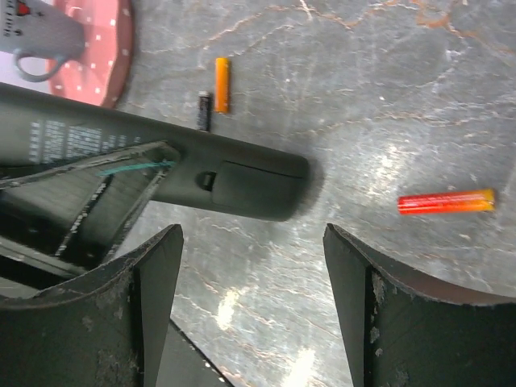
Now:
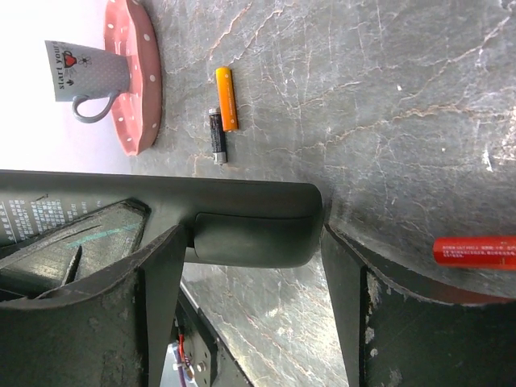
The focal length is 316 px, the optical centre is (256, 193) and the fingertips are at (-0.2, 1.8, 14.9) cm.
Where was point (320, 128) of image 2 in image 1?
[314, 119]
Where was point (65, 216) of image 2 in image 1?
[100, 146]
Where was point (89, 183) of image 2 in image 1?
[133, 120]
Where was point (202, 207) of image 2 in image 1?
[227, 158]
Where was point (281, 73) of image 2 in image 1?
[283, 73]
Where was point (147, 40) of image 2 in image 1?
[126, 15]
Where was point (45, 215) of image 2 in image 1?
[80, 142]
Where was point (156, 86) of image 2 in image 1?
[126, 61]
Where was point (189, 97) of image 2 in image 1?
[168, 78]
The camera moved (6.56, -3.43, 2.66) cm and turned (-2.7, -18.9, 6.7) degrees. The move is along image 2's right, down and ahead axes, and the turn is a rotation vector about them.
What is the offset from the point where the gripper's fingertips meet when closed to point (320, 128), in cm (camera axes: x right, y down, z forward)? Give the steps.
In image 1: (314, 119)
Lens distortion: small
With the camera's turn undone = (314, 119) rotated by (2.7, 18.9, -6.7) degrees = (423, 79)
Parallax in x = 423 − 320 = 103 px
Pixels from centre = 423 − 256 = 167 px
Depth = (focal length × move right − pixels from centre × move ahead) ÷ parallax = (316 × 6.56 − 167 × 2.66) ÷ 103 = (2072.96 − 444.22) ÷ 103 = 1628.74 ÷ 103 = 15.8 cm
Right of the camera = (x − centre x) × depth ÷ focal length = (320 − 256) × 15.8 ÷ 316 = 3.2 cm
Down from the camera = (y − centre y) × depth ÷ focal length = (128 − 193) × 15.8 ÷ 316 = -3.2 cm
Offset = (right, down, depth) − fingertips = (3.2, -3.2, 15.8) − (-0.2, 1.8, 14.9) = (3.4, -5.0, 0.9) cm
Would the fingertips close on that exact spot? no
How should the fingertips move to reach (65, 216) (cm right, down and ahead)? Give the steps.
In image 1: (100, 146)
Lens distortion: small
With the camera's turn undone = (100, 146) rotated by (2.7, 18.9, -6.7) degrees = (210, 147)
Parallax in x = 210 − 65 = 145 px
Pixels from centre = 210 − 256 = -46 px
Depth = (focal length × move right − pixels from centre × move ahead) ÷ parallax = (316 × 6.56 − (-46) × 2.66) ÷ 145 = (2072.96 − (-122.36)) ÷ 145 = 2195.32 ÷ 145 = 15.1 cm
Right of the camera = (x − centre x) × depth ÷ focal length = (65 − 256) × 15.1 ÷ 316 = -9.1 cm
Down from the camera = (y − centre y) × depth ÷ focal length = (216 − 193) × 15.1 ÷ 316 = 1.1 cm
Offset = (right, down, depth) − fingertips = (-9.1, 1.1, 15.1) − (-0.2, 1.8, 14.9) = (-8.9, -0.7, 0.2) cm
Would the fingertips close on that exact spot? no
